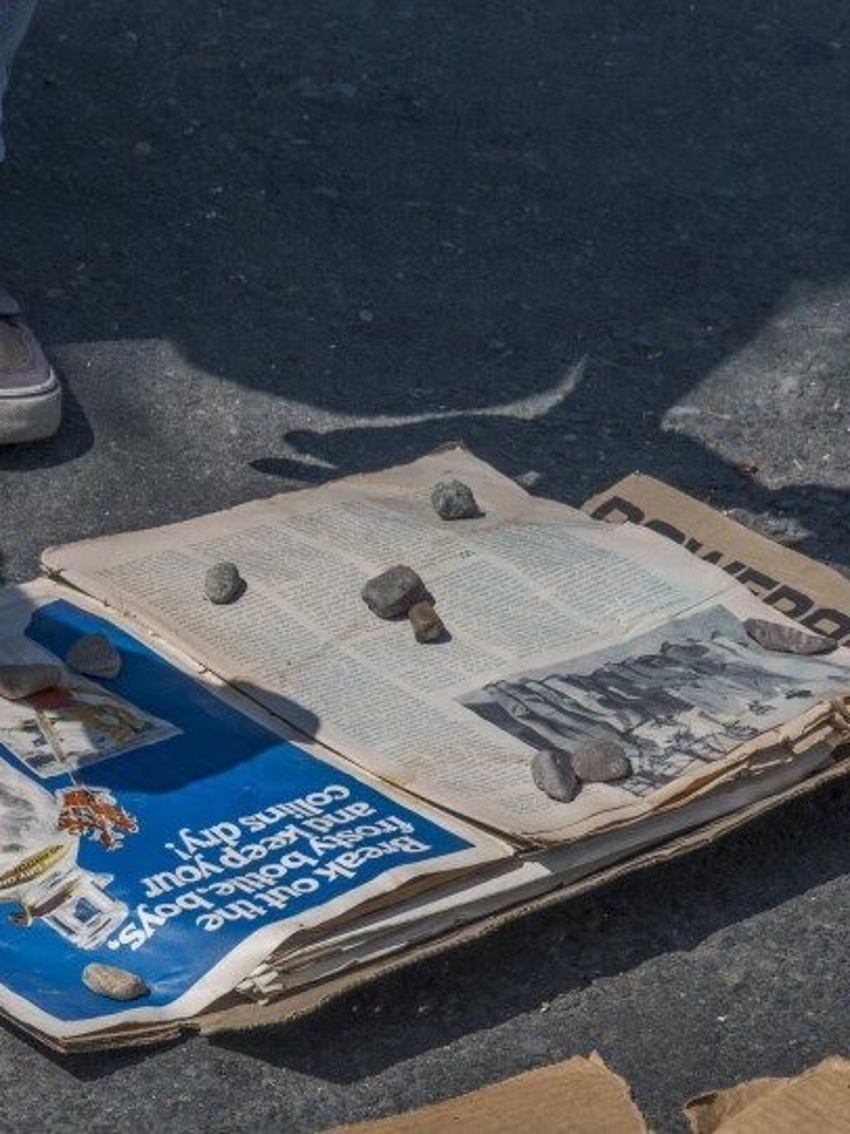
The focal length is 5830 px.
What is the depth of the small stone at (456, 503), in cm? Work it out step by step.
Edges: (430, 502), (479, 502)
Real span: about 2.6 cm
Apparent span = 479 - 430 = 49 px
Distance = focal length * real span / apparent span = 5830 * 2.6 / 49 = 309.3 cm
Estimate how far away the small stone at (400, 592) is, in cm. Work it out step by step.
Edges: (370, 611), (420, 576)
Real span: about 3.1 cm
Apparent span = sqrt((420 - 370)^2 + (611 - 576)^2) = 61 px
Distance = focal length * real span / apparent span = 5830 * 3.1 / 61 = 296.3 cm
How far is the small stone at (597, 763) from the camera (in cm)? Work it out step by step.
Edges: (570, 760), (631, 760)
Real span: about 2.9 cm
Apparent span = 631 - 570 = 61 px
Distance = focal length * real span / apparent span = 5830 * 2.9 / 61 = 277.2 cm
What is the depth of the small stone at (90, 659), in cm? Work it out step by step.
Edges: (65, 657), (121, 657)
Real span: about 2.8 cm
Apparent span = 121 - 65 = 56 px
Distance = focal length * real span / apparent span = 5830 * 2.8 / 56 = 291.5 cm
